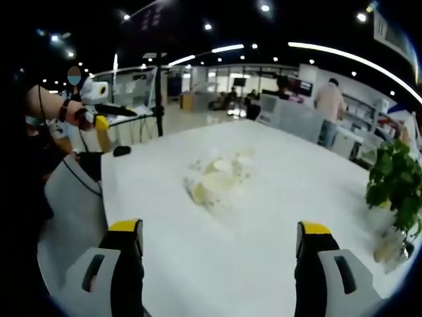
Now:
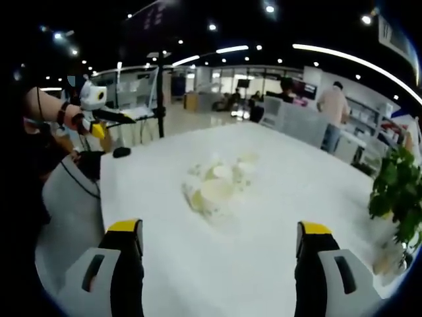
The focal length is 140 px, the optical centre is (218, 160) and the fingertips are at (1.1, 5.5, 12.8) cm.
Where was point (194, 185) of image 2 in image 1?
[196, 178]
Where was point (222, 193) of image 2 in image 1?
[223, 185]
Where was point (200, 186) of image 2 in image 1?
[201, 179]
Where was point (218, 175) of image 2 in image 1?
[219, 168]
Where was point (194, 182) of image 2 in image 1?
[195, 176]
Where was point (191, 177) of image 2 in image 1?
[192, 172]
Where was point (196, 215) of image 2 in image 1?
[198, 207]
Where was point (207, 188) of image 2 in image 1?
[209, 180]
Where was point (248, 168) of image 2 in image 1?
[248, 162]
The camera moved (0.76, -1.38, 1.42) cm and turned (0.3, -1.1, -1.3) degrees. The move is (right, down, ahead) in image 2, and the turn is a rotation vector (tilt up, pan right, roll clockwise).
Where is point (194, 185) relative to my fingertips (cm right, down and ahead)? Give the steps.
Same point in image 1: (196, 178)
Lens distortion: small
Corrected for the turn = (196, 178) rotated by (-0.3, 1.1, 1.3) degrees = (198, 178)
Shift in y = 178 - 185 = -7 px, too small to triangulate
Depth ≈ 33.7 cm
Right of the camera = (x - centre x) · depth / focal length = (194 - 218) · 33.7 / 140 = -5.8 cm
Down from the camera = (y - centre y) · depth / focal length = (185 - 160) · 33.7 / 140 = 6.0 cm
From the fingertips = (right, down, depth) - fingertips = (-5.8, 6.0, 33.7) - (1.1, 5.5, 12.8) = (-6.9, 0.5, 20.9) cm
Between the fingers? no
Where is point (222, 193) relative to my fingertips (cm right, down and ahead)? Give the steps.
Same point in image 1: (223, 185)
Lens distortion: small
Corrected for the turn = (223, 185) rotated by (-0.3, 1.1, 1.3) degrees = (225, 186)
Shift in y = 186 - 193 = -7 px, too small to triangulate
Depth ≈ 28.7 cm
Right of the camera ≈ 0.9 cm
Down from the camera ≈ 6.9 cm
From the fingertips = (right, down, depth) - fingertips = (0.9, 6.9, 28.7) - (1.1, 5.5, 12.8) = (-0.2, 1.4, 15.9) cm
Between the fingers? no
